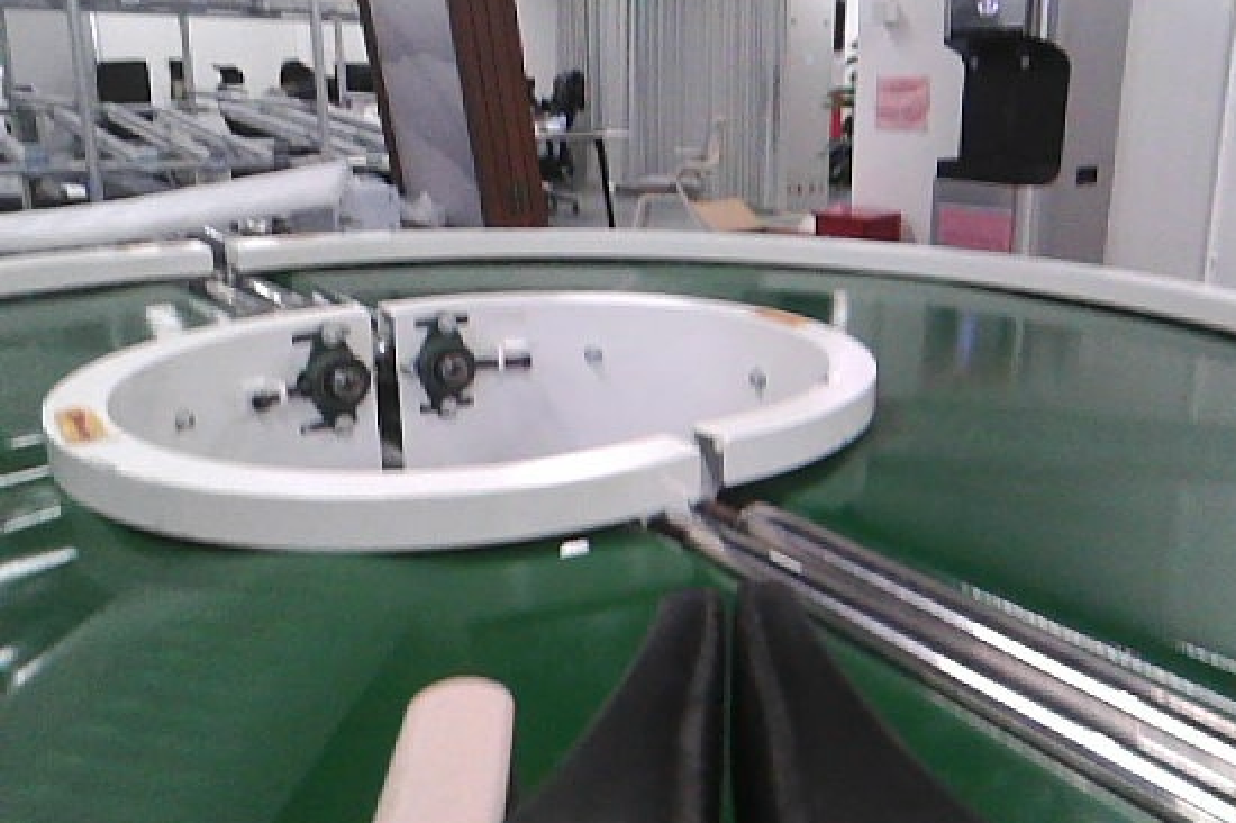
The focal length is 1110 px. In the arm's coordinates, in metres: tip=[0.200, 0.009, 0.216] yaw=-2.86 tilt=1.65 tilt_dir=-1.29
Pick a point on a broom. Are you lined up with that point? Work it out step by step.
Broom: at (439, 797)
Going straight down, the gripper lands: below the picture
Gap right in the picture: about -0.077 m
Gap up in the picture: about 0.180 m
Picture right, in the arm's axes = (cos(yaw), sin(yaw)) = (cos(-2.86), sin(-2.86)) = (-0.961, -0.278)
Picture up, in the arm's axes = (-sin(yaw), cos(yaw)) = (0.278, -0.961)
Move = gap right * picture right + gap up * picture up = -0.077 * (-0.961, -0.278) + 0.180 * (0.278, -0.961) = (0.124, -0.152) m
New position = tip + move = (0.200, 0.009) + (0.124, -0.152) = (0.324, -0.143) m
Length of the move = sqrt(0.124^2 + (-0.152)^2) = 0.196 m
Lined up (within 0.02 m)? 0.196 >= 0.02, so no
